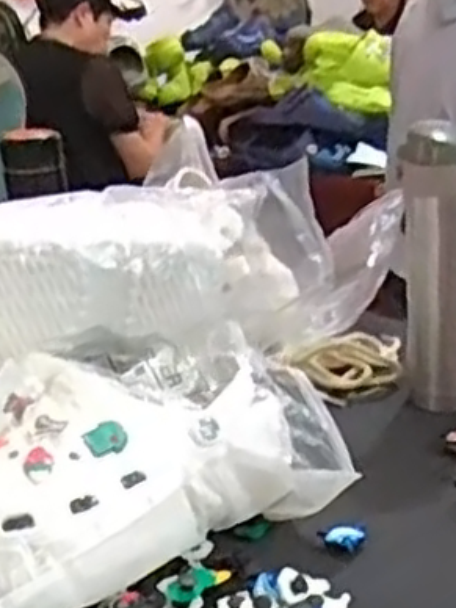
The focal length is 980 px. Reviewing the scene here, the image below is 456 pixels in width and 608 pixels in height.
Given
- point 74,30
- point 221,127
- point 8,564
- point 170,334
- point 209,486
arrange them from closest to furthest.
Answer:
point 8,564 → point 209,486 → point 170,334 → point 74,30 → point 221,127

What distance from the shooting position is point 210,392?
2.058 ft

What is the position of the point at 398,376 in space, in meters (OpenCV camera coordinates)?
(0.147, 0.062, 0.829)

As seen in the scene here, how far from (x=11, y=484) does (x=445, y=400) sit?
39.5 cm

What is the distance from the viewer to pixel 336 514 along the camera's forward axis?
63.5cm

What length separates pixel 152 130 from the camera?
2.65 meters

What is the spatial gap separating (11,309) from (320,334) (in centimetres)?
35.1

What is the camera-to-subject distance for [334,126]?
91.30 inches

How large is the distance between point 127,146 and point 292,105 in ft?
1.34

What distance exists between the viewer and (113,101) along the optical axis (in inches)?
94.64

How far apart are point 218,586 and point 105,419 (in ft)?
0.41

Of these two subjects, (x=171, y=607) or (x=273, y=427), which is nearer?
(x=171, y=607)

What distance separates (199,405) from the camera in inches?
24.15

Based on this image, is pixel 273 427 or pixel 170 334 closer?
pixel 273 427

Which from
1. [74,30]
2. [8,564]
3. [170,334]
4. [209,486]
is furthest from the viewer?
[74,30]

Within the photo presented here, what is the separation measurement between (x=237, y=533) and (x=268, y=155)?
6.168 feet

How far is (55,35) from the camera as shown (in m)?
2.40

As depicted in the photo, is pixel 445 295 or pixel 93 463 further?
pixel 445 295

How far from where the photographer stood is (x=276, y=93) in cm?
281.5

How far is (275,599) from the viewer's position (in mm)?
548

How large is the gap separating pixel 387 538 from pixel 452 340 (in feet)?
0.72

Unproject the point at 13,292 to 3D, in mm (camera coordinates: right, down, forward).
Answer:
(-143, -7, 667)

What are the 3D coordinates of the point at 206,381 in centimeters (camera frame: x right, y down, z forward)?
(-1.4, 5.1, 64.2)
